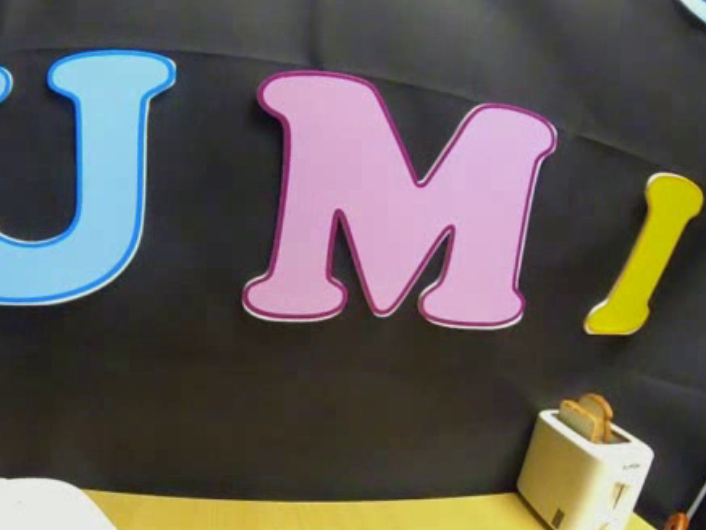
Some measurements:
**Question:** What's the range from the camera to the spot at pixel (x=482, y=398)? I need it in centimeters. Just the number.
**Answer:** 69.9

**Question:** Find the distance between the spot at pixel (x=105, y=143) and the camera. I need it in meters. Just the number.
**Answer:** 0.471

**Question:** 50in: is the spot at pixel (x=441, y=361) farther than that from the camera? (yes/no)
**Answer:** no

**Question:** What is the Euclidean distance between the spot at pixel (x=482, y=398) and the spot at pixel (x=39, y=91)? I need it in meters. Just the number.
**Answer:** 0.698

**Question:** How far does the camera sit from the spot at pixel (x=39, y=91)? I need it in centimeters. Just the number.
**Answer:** 43.7

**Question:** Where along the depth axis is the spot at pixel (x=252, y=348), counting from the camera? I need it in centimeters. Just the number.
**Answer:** 58.1

